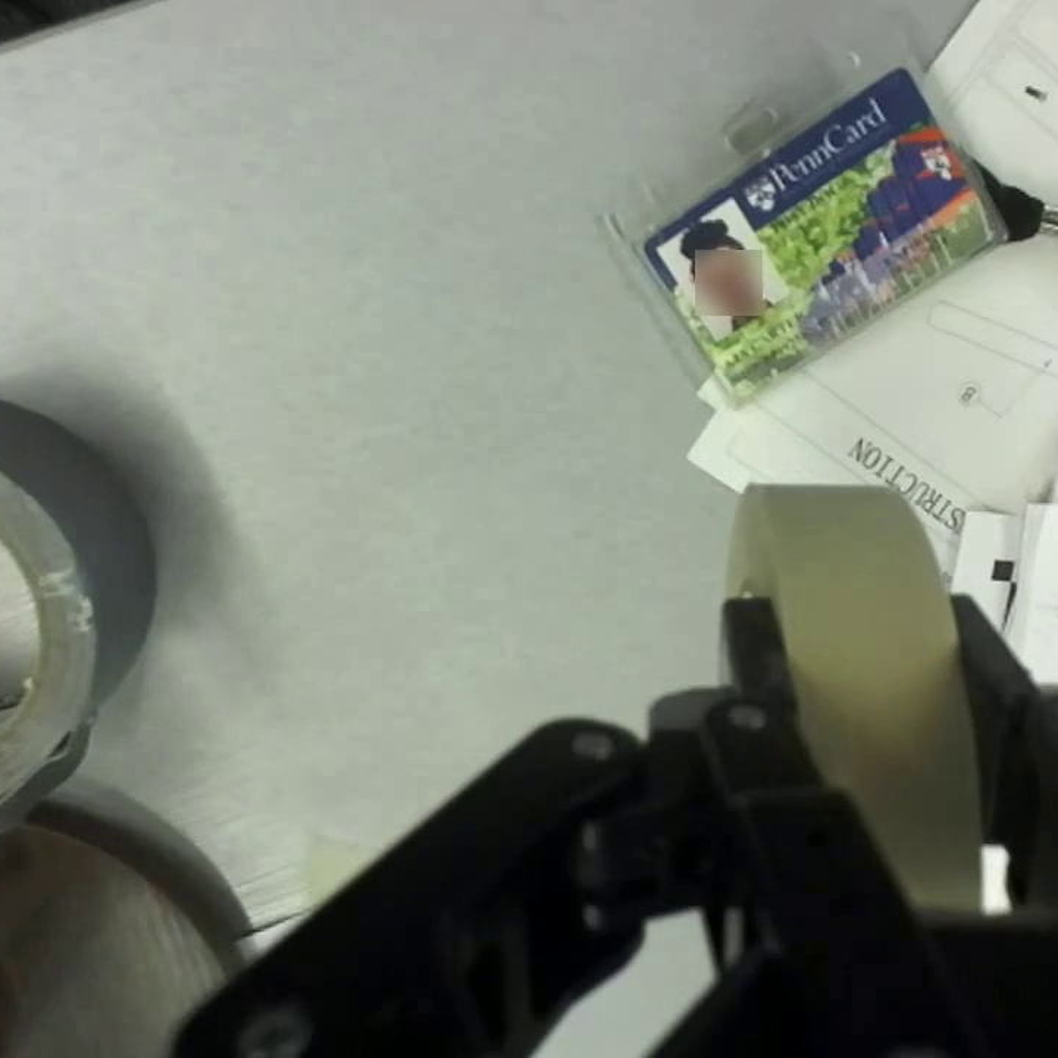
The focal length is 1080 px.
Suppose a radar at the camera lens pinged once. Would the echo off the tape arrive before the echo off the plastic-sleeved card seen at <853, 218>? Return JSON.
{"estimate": "yes"}
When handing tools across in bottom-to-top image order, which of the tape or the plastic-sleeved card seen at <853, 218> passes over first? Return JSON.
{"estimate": "the tape"}
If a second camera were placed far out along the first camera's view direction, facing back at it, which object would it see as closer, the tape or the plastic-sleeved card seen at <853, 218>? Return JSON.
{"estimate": "the plastic-sleeved card"}
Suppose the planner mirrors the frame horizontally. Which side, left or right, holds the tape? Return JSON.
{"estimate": "left"}
